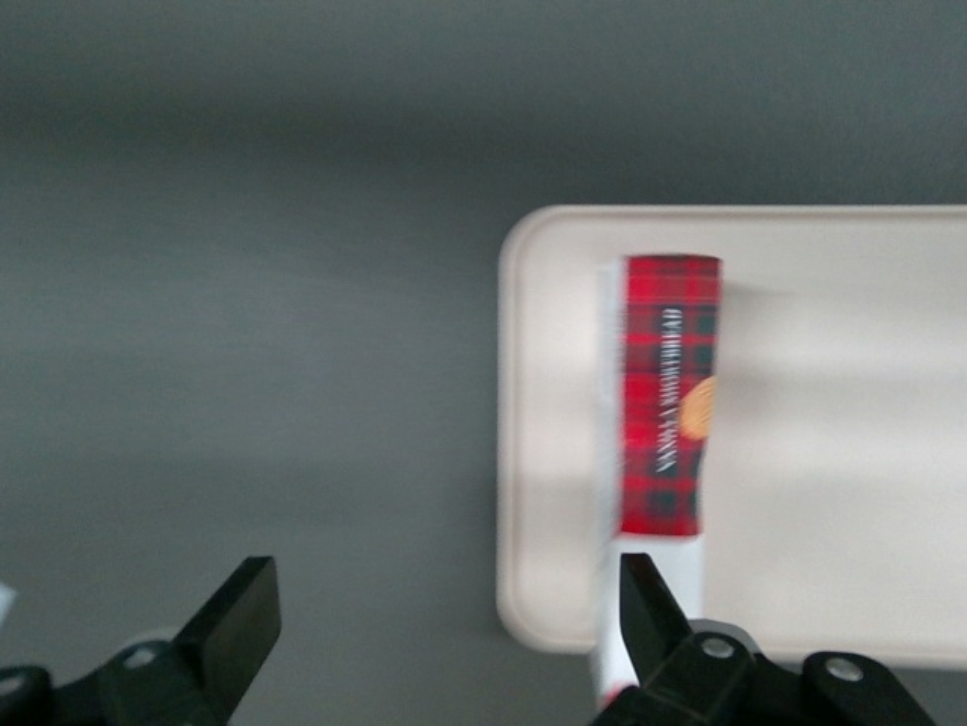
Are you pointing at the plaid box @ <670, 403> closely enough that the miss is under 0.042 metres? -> no
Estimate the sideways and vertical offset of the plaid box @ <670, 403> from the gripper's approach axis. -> right: 0.090 metres, then up: 0.025 metres
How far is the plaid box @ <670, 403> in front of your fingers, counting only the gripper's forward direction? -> about 0.088 metres
